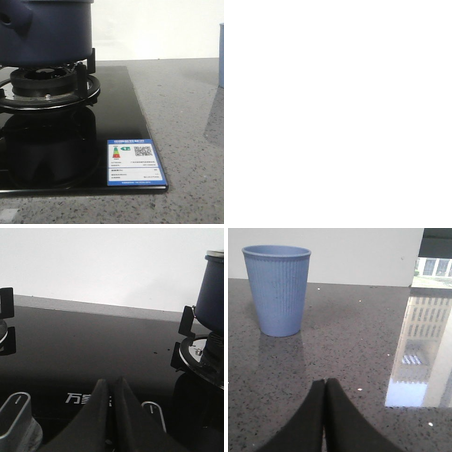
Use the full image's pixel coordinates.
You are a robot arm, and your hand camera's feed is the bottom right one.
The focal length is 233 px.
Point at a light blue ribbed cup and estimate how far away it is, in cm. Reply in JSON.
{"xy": [277, 288], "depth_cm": 27.4}
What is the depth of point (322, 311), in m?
0.408
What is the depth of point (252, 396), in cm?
21.2
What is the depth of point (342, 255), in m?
0.535
